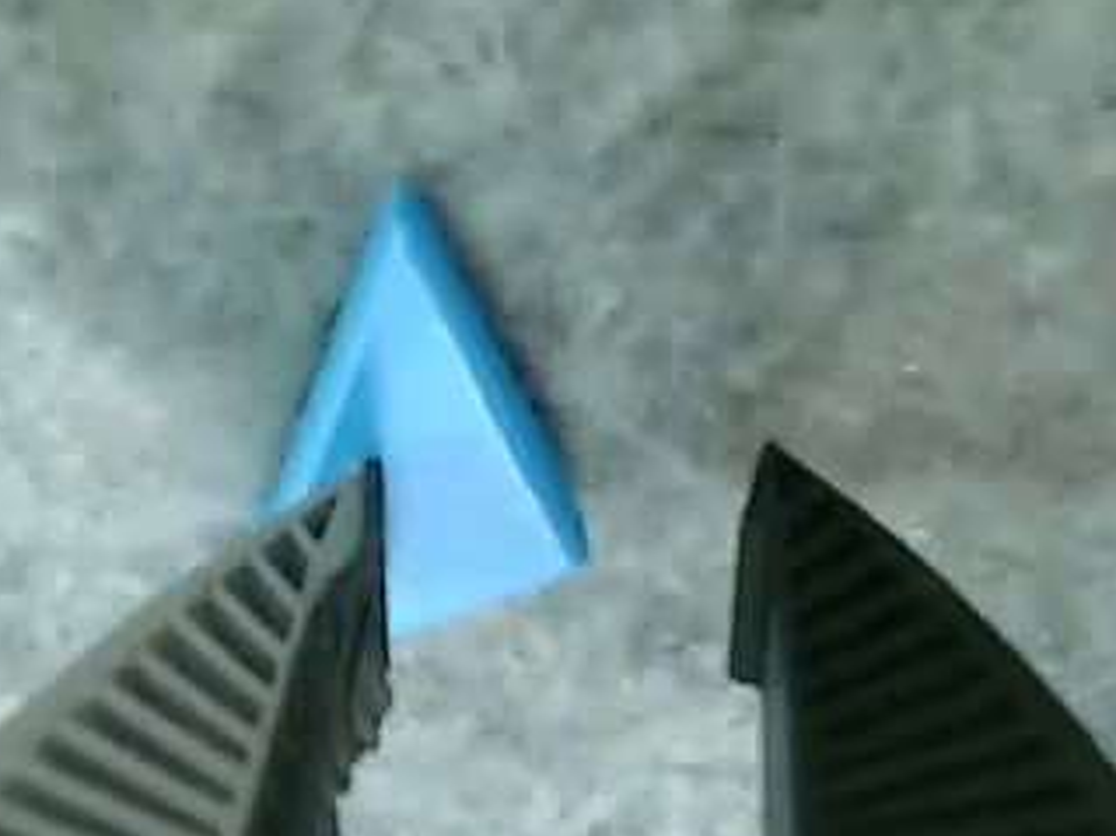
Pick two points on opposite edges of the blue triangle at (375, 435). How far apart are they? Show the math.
Actual size ≈ 2.1 cm
Endpoints: (267, 490), (517, 363)
Apparent size = √((517 - 267)² + (490 - 363)²) = 280 px
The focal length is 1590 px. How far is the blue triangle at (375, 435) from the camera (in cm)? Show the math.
Depth = focal length × actual size / apparent size = 1590 × 2.1 / 280 = 11.9 cm
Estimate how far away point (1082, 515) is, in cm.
13.6
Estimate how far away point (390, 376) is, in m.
0.11
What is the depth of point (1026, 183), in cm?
11.7
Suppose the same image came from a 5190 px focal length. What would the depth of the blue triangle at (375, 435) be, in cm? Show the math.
Depth = focal length × actual size / apparent size = 5190 × 2.1 / 280 = 38.9 cm
